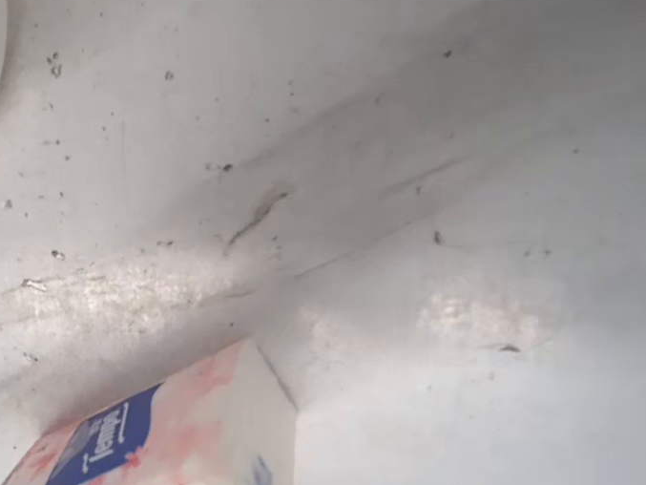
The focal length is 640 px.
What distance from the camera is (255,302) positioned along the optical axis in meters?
0.160

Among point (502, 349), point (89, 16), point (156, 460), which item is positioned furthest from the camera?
point (502, 349)

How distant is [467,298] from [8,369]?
12.1 centimetres

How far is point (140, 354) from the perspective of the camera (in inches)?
6.48

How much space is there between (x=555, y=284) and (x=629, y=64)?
42 mm

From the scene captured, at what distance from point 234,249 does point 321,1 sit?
0.174ft

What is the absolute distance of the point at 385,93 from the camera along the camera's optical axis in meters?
0.147

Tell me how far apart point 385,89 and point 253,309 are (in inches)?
2.16

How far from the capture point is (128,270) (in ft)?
0.519

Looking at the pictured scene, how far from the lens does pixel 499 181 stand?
0.500 feet

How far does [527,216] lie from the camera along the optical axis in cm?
15.5

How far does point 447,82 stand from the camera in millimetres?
147

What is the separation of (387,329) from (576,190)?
0.148 feet

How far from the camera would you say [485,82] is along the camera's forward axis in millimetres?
147

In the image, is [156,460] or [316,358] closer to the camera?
[156,460]

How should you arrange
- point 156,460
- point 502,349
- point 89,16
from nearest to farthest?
point 156,460 < point 89,16 < point 502,349

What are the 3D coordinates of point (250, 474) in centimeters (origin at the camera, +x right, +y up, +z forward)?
(-1.4, -4.1, 12.2)

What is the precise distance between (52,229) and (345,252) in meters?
0.073

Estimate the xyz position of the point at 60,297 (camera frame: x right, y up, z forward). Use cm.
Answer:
(-6.9, -1.3, 16.1)

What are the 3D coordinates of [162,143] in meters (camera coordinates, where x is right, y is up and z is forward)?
(-0.038, 0.022, 0.150)

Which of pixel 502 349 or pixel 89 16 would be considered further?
pixel 502 349

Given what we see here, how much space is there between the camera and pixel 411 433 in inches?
6.65
